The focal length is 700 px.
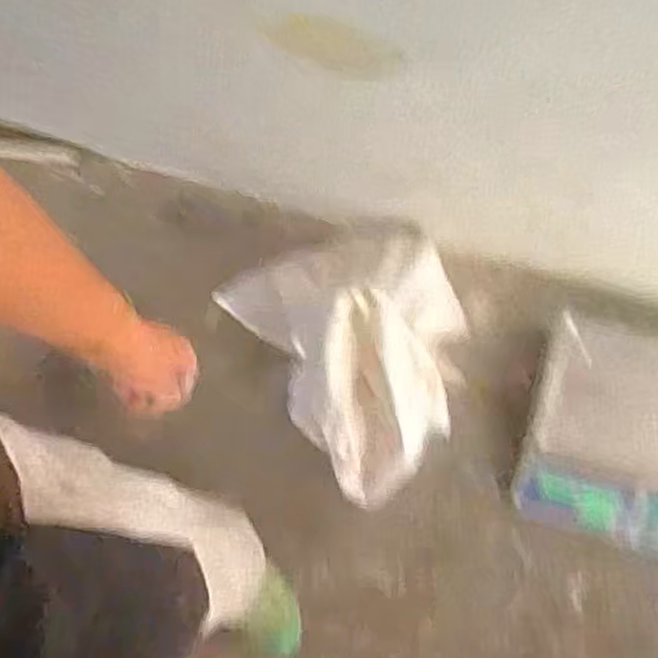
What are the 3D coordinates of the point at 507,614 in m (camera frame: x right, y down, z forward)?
(0.282, 0.450, 1.098)

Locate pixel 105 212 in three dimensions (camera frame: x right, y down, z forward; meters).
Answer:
(-0.406, -0.212, 1.277)

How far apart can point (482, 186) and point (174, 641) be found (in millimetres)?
838

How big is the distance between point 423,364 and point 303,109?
1.472ft

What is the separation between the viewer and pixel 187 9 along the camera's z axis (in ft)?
3.03

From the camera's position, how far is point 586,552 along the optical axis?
110.2 centimetres

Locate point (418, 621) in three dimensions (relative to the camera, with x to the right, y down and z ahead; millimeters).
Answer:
(145, 469, 1122)

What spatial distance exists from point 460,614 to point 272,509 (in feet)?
1.14

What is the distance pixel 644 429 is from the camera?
3.727ft

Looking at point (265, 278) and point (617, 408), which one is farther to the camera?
point (265, 278)

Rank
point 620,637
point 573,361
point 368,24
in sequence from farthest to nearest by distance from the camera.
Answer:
point 573,361, point 620,637, point 368,24

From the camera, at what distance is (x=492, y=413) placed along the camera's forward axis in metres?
1.21

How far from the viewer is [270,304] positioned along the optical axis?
1273 millimetres

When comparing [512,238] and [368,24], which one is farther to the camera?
[512,238]

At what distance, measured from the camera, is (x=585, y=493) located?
1.12m

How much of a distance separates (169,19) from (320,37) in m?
0.23

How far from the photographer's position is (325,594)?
113.9cm

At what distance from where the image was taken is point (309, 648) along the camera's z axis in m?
1.16

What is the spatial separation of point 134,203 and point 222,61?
0.35 meters

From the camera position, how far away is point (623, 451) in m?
1.13

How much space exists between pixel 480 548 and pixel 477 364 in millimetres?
310

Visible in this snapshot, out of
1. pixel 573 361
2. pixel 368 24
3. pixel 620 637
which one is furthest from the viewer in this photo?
pixel 573 361

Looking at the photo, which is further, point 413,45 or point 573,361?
point 573,361
